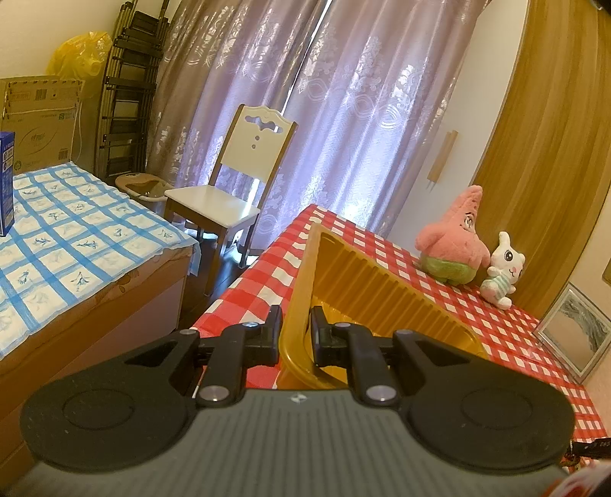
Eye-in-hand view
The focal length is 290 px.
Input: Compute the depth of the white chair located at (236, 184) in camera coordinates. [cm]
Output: ~161.5 cm
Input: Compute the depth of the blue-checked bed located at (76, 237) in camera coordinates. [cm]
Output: ~62.2 cm
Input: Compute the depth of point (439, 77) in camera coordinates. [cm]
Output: ~121.8 cm
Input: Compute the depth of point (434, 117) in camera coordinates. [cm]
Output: ~130.1 cm
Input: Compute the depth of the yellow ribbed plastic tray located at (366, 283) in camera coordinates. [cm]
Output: ~28.7 cm
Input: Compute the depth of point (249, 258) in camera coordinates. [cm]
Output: ~169.1 cm
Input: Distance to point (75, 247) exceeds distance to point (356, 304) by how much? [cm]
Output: ~29.4 cm
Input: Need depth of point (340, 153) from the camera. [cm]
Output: ~149.1 cm
